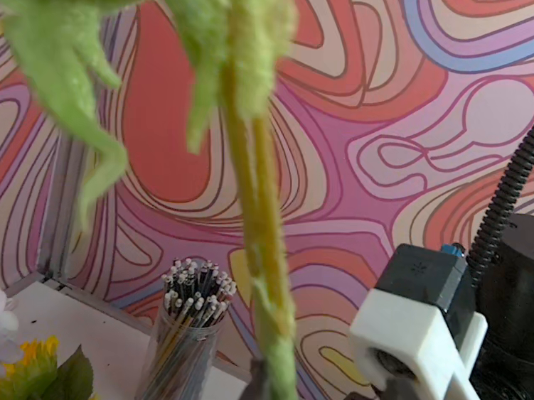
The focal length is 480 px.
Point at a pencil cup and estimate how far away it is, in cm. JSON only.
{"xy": [183, 346], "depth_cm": 58.1}
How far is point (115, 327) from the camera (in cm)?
72.5
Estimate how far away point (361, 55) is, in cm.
64.1
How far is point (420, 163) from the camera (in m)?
0.654
